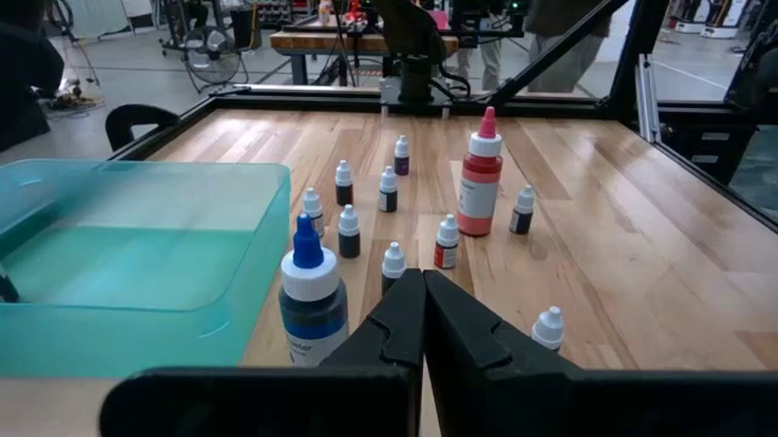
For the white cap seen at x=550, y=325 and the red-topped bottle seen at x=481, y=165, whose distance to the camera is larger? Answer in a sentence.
From the camera's viewpoint, the farther of the white cap seen at x=550, y=325 and the red-topped bottle seen at x=481, y=165 is the red-topped bottle.
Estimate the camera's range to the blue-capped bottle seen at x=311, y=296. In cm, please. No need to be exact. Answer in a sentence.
From the viewpoint of this photo, the blue-capped bottle seen at x=311, y=296 is 18 cm away.
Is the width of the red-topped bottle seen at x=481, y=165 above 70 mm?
nope
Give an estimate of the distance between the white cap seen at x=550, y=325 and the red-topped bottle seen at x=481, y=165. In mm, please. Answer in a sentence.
The vector from the white cap seen at x=550, y=325 to the red-topped bottle seen at x=481, y=165 has a length of 158 mm.
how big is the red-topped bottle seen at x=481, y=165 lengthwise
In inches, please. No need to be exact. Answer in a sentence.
The longest visible dimension of the red-topped bottle seen at x=481, y=165 is 5 in.
